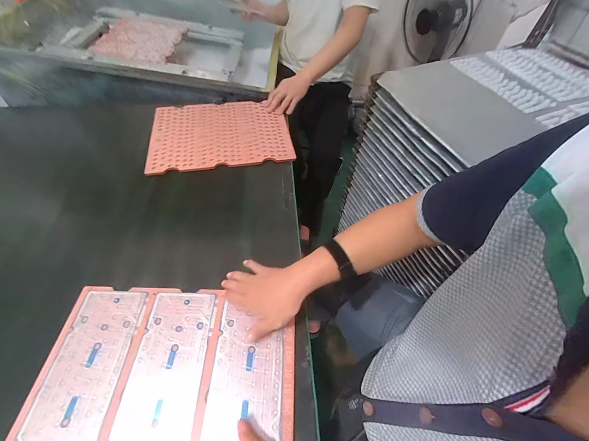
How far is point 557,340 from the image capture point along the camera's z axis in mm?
188

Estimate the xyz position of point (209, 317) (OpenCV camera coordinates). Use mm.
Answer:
(-148, 168, 457)

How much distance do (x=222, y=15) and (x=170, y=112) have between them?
85.0cm

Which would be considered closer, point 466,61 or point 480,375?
point 480,375

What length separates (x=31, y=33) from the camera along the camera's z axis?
3.185ft

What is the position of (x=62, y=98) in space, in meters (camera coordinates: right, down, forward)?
(-0.819, -0.432, 0.931)

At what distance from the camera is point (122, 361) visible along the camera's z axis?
1.355 ft

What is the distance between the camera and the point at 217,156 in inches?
27.21

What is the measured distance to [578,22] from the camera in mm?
674

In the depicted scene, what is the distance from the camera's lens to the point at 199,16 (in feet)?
4.309

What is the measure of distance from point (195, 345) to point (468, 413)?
37.1 cm

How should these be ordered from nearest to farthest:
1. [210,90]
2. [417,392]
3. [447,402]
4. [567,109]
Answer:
[447,402] < [417,392] < [567,109] < [210,90]

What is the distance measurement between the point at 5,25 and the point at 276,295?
1.283m

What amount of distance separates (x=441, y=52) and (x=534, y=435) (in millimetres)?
1482

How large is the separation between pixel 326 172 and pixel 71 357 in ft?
3.329

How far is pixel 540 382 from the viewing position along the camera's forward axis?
7.62 inches

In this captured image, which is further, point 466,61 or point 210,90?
point 210,90

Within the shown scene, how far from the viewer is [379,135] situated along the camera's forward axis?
74.3cm

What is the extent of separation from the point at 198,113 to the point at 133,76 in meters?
0.259

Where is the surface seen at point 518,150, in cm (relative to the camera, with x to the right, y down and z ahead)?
(23.1, -7.2, 27.2)

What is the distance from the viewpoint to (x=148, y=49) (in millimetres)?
1037

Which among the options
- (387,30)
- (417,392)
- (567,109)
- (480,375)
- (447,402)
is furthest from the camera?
(387,30)

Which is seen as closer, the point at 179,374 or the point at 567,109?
the point at 179,374
